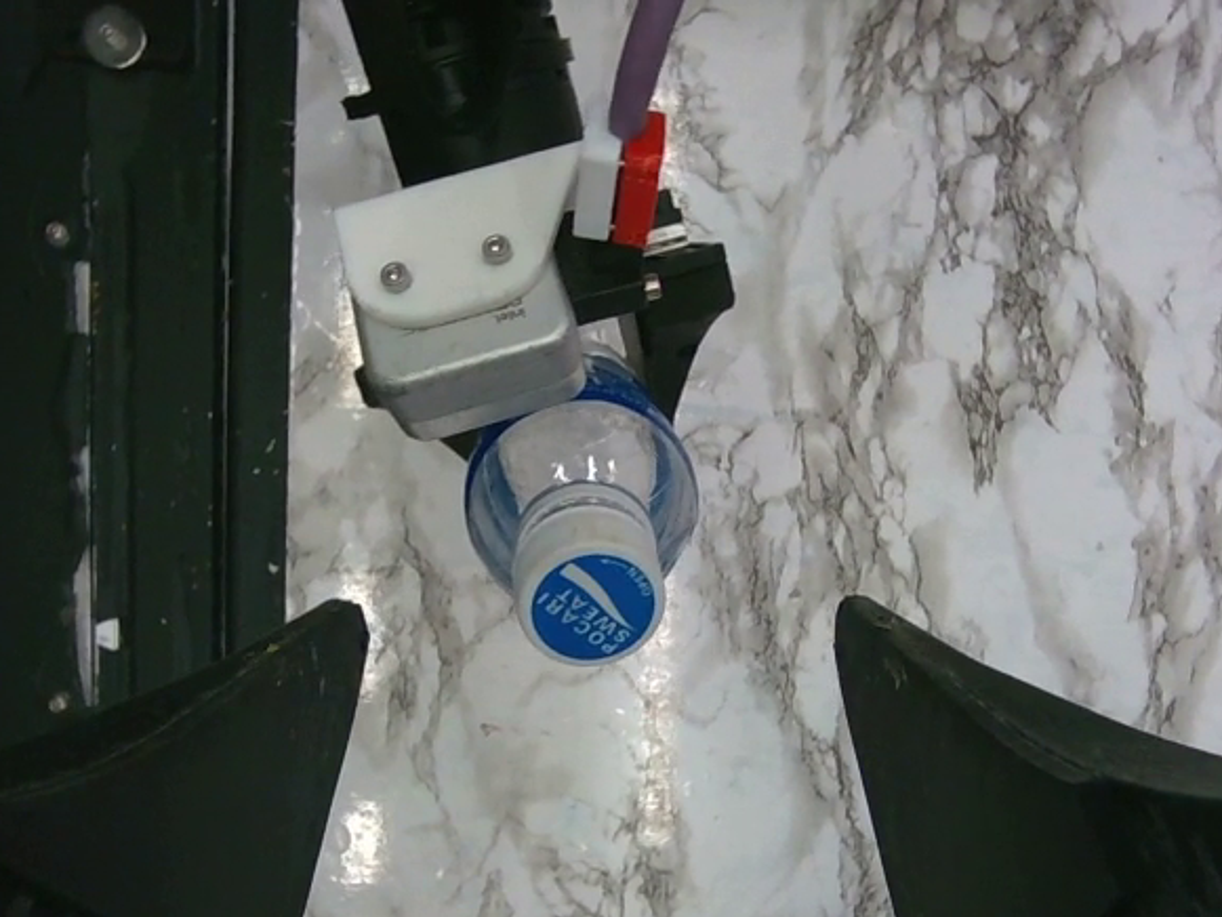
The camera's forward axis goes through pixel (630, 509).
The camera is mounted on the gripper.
In the camera's frame, with x right, y up, z forward, what is the (x, y, z) position of the bottle in centimeters? -1.1, 0.5, 17.8
